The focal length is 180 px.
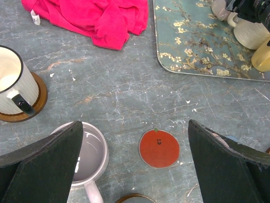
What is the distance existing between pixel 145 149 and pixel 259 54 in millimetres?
399

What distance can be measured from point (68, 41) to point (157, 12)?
264 mm

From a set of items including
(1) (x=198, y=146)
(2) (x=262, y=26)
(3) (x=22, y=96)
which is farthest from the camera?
(2) (x=262, y=26)

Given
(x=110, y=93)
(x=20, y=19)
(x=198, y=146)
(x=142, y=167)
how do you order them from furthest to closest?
(x=20, y=19) > (x=110, y=93) > (x=142, y=167) > (x=198, y=146)

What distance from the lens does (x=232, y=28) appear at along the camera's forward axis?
550 millimetres

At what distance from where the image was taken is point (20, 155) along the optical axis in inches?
3.19

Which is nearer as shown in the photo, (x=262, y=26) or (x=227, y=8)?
(x=227, y=8)

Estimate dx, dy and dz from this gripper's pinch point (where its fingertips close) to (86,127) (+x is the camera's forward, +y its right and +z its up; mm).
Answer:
(136, -76, -21)

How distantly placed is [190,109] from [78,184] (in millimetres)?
290

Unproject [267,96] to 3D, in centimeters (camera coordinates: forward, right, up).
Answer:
(48.7, 36.1, 1.4)

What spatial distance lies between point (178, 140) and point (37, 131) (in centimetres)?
28.6

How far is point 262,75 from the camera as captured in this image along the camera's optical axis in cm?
50.5

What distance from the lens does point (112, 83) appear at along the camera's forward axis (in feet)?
1.364

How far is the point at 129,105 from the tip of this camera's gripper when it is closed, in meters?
0.255

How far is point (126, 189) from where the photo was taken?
33.9 centimetres

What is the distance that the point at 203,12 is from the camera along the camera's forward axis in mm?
556

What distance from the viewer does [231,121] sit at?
1.431 ft

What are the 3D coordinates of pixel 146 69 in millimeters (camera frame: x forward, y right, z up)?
(447, 28, 79)

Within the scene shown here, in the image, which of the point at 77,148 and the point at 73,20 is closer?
the point at 77,148

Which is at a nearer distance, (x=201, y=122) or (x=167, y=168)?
(x=167, y=168)

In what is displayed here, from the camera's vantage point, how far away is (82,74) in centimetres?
41.0

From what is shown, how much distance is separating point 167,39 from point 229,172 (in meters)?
0.454

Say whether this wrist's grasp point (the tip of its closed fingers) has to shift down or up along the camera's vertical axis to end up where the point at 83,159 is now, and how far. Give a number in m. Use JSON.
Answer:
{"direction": "down", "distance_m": 0.089}

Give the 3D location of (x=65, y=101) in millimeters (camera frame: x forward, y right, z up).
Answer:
(380, -145, 0)

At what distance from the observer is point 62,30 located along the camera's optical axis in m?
0.444

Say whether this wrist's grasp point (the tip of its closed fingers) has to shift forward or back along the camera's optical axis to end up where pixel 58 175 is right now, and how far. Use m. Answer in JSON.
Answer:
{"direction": "back", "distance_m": 0.047}

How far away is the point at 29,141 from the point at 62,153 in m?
0.282
